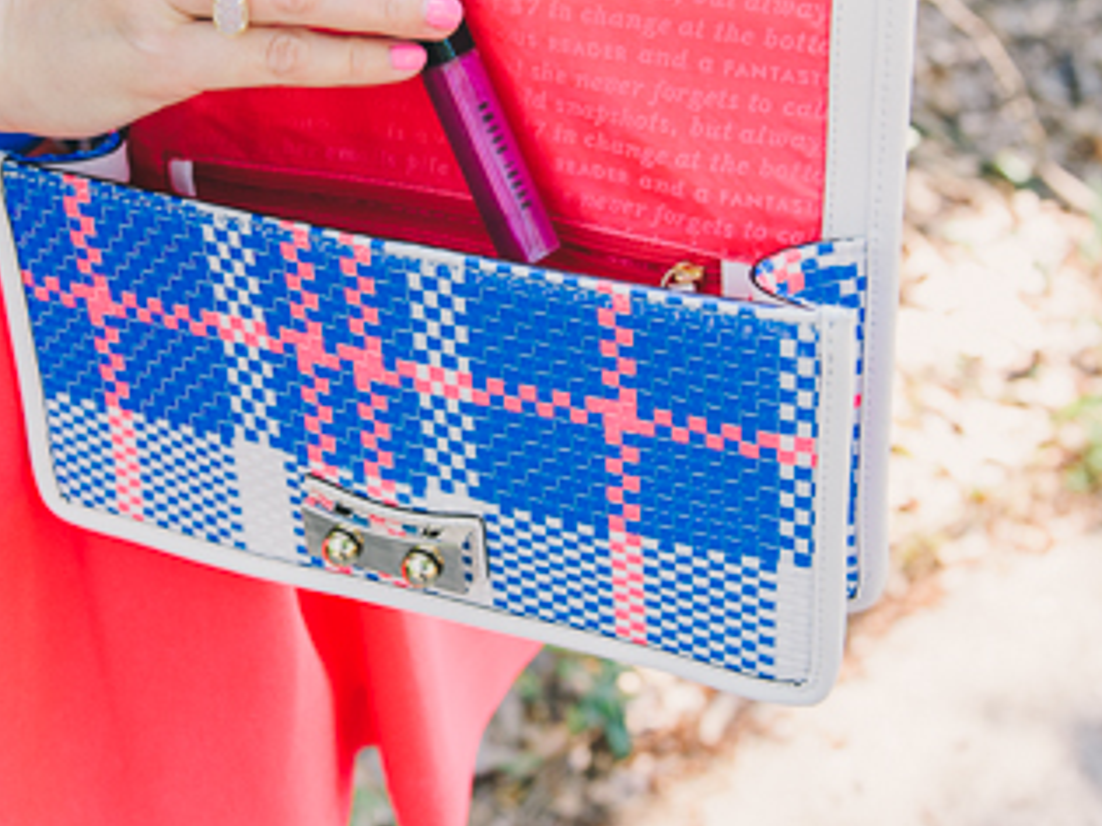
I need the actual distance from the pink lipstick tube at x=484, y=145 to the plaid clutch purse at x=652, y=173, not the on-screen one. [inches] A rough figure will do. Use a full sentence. From the pink lipstick tube at x=484, y=145 to the plaid clutch purse at x=652, y=173 it is 2 in.
